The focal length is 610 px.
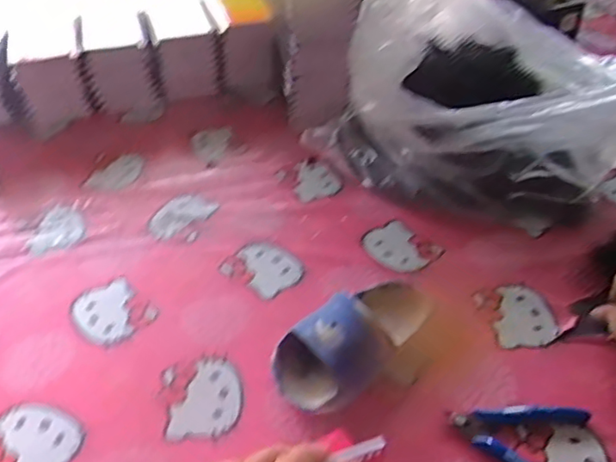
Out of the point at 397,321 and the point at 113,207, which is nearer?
the point at 397,321

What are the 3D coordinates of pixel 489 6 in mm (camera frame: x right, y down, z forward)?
(254, -314, 842)

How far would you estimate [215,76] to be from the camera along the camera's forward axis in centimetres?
94.2

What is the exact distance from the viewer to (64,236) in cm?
68.9

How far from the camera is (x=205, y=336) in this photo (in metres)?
0.60

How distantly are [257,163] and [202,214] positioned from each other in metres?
0.13

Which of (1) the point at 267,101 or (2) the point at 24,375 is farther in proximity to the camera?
(1) the point at 267,101

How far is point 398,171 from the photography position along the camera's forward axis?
0.74 m

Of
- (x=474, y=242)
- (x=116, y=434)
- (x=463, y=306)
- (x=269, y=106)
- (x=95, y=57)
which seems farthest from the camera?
(x=269, y=106)

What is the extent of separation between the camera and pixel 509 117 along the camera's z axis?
700mm

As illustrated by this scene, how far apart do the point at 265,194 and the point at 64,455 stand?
0.37 metres

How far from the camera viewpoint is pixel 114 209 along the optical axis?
74.2 centimetres

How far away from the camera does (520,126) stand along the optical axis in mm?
704

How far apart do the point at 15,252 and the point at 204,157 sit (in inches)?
10.94

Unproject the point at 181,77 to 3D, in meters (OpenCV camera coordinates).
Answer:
(-0.196, -0.238, 0.927)

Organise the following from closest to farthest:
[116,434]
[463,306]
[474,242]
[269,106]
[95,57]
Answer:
[116,434] → [463,306] → [474,242] → [95,57] → [269,106]

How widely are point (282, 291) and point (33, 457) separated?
0.27 metres

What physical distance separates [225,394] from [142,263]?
7.52 inches

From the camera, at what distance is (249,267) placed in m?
0.67

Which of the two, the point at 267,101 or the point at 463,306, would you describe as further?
the point at 267,101

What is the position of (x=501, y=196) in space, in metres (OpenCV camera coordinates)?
(0.224, -0.040, 0.711)

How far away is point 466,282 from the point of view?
64.2 cm

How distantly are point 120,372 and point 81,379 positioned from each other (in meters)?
0.04
